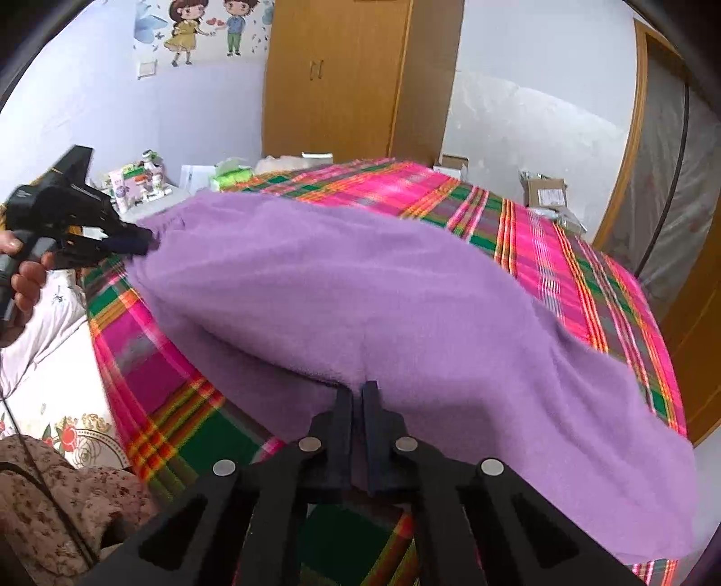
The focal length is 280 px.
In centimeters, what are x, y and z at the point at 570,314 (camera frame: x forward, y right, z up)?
(23.7, 23.2, 0.1)

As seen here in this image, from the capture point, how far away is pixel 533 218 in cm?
48.3

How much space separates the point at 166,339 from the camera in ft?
0.540

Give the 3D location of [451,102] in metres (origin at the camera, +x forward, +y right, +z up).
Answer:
(1.078, 0.495, 1.134)

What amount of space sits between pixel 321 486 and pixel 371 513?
6.3 cm

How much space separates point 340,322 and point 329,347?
21mm

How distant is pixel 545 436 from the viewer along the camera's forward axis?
0.400 ft

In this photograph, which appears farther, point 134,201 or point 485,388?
point 134,201

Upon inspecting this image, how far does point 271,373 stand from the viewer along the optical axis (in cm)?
14.9

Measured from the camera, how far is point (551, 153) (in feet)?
3.016

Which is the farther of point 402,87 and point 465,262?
point 402,87

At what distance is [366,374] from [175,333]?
0.450ft

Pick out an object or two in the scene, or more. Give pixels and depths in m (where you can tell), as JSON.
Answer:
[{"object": "wooden wardrobe", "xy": [333, 76]}, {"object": "purple garment", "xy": [397, 307], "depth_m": 0.182}]

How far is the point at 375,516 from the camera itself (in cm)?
10.3

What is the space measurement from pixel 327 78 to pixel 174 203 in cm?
80.8

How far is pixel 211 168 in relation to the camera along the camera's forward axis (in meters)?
0.872

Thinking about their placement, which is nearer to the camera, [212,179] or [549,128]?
[212,179]

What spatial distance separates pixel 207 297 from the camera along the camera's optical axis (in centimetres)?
18.2
